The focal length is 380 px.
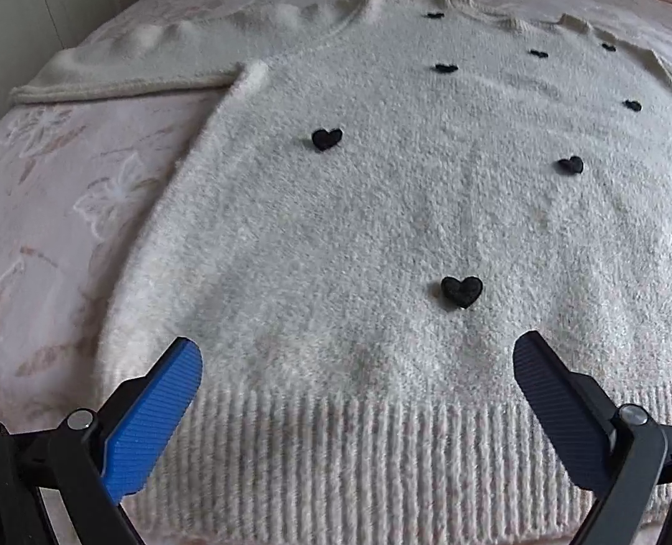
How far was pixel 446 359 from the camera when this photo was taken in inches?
5.62

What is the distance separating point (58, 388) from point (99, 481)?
0.454 ft

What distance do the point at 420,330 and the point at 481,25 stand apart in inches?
13.45

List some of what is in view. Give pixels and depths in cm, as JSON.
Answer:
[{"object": "ribbed hem", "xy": [387, 468], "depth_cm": 12.1}]

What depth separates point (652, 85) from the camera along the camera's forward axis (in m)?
0.249

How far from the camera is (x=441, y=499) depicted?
0.113m

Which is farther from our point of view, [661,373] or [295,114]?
[295,114]

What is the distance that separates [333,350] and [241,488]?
6.5 centimetres

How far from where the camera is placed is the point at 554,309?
148 millimetres

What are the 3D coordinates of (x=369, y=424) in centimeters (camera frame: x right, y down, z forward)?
(1.2, 5.5, 13.0)

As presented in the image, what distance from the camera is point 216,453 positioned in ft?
0.418

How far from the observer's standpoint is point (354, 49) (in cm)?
28.2

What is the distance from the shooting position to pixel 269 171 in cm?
20.5

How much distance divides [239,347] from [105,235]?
0.120 m

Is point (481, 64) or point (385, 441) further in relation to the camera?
point (481, 64)

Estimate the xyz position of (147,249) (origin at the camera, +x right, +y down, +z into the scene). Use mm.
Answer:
(-94, -9, 175)

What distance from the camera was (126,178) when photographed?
224mm

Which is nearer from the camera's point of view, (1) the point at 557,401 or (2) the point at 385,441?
(1) the point at 557,401
